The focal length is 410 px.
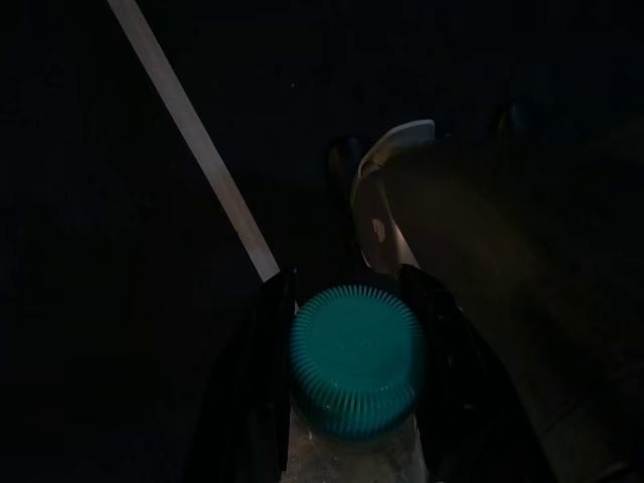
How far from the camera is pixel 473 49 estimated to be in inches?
21.06

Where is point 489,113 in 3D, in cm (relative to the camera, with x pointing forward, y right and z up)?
(55.2, 22.2, 17.4)

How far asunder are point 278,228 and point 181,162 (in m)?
0.153

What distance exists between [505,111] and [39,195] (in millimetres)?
636

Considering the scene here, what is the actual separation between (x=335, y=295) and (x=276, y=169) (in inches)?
18.55

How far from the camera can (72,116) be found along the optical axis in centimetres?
51.2

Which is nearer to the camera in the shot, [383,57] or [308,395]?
[308,395]

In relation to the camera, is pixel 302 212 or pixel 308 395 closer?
pixel 308 395

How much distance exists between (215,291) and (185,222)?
0.338 ft

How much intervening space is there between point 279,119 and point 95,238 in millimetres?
296

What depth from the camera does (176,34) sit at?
0.508 m

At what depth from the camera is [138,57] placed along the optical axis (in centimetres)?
49.2

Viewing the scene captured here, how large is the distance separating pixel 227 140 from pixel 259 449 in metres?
0.511

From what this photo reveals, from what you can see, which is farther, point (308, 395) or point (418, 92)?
point (418, 92)

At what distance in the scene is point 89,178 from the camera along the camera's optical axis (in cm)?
53.0

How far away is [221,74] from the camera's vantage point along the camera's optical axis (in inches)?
20.43

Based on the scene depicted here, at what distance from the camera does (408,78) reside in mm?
536

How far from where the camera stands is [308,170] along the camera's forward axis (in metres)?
0.548

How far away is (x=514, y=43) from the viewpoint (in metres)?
0.537

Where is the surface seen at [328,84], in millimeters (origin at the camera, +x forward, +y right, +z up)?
(530, 2, 204)

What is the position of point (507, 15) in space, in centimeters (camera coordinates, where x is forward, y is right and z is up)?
(53.0, 23.7, 29.6)
